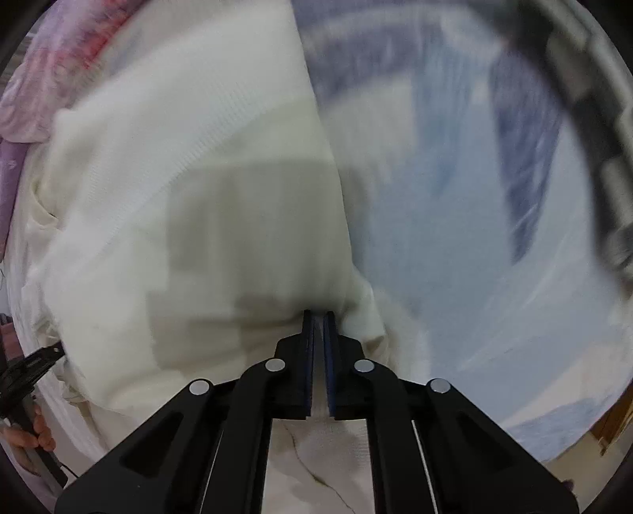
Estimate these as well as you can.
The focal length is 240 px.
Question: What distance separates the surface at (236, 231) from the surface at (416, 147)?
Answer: 10 cm

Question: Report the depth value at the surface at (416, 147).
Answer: 11 cm

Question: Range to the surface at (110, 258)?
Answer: 12 cm

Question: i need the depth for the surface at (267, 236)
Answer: 12 cm

